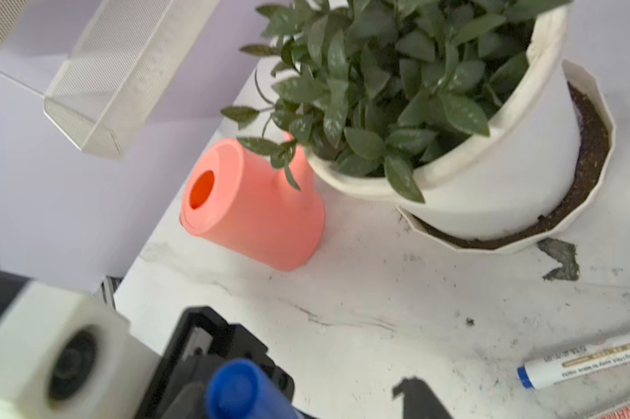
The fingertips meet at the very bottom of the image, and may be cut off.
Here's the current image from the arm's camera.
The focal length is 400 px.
Counting only the direction the gripper points, the plant pot at (500, 181) is ahead of the jaw tips by 13.4 centimetres.
Counting only the direction the gripper points, the potted plant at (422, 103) is ahead of the jaw tips by 11.9 centimetres.
Counting only the direction the gripper points, the pink watering can is ahead of the jaw tips by 23.8 centimetres.
The vertical component of the potted plant's offset from the gripper axis, in the wrist image, is 3.3 centimetres up.
